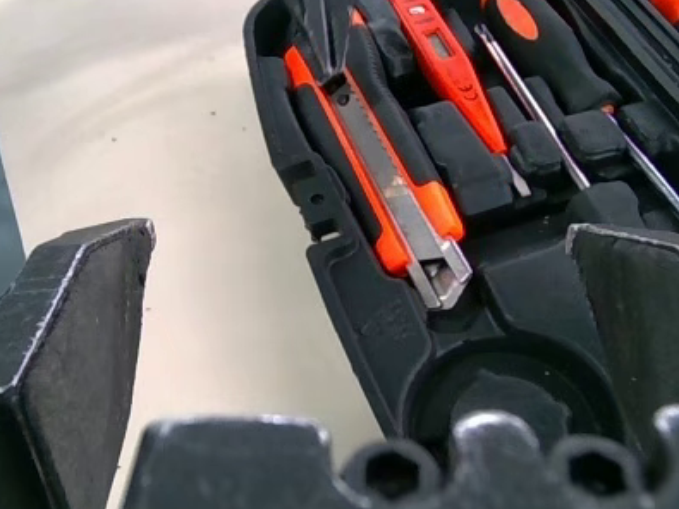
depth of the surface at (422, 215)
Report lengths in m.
0.225
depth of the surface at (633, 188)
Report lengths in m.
0.234
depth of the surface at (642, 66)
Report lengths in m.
0.249
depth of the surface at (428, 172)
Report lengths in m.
0.234
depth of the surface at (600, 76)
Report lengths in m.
0.261
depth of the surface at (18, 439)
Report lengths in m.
0.060
